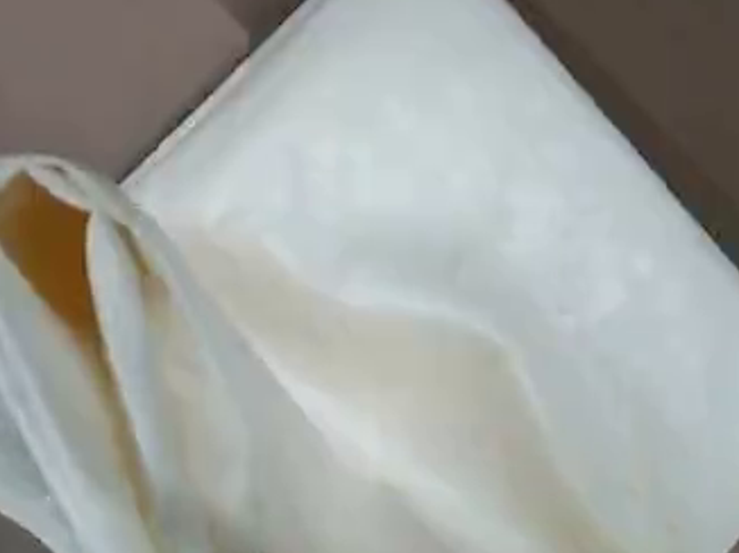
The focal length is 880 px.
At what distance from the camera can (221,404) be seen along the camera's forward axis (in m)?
0.129

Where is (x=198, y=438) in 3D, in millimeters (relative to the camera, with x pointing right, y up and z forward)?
(-25, -24, 128)

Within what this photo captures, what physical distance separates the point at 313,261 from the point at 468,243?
60 millimetres

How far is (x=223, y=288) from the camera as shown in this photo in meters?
0.333

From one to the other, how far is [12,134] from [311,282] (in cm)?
14.9

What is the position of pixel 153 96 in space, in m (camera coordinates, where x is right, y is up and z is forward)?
(-0.088, 0.073, 0.353)

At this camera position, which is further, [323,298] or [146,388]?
[323,298]

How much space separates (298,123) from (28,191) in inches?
8.65

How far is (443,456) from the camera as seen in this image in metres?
0.338

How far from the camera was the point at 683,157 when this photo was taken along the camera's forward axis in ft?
1.081

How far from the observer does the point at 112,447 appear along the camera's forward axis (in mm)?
128

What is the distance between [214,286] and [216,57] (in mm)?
90

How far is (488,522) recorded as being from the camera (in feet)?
1.097

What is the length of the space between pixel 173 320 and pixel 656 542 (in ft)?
0.967

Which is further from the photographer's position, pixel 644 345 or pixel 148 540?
pixel 644 345

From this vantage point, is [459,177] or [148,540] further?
[459,177]

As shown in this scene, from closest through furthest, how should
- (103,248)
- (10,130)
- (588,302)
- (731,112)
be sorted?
(103,248), (731,112), (588,302), (10,130)

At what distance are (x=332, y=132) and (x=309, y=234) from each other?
0.134ft

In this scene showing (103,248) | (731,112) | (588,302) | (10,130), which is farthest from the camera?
(10,130)

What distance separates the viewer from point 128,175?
371 millimetres

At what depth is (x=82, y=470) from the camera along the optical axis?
12.6 centimetres

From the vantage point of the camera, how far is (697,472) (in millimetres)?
360

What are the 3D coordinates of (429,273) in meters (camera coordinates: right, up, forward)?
(0.023, 0.001, 0.344)
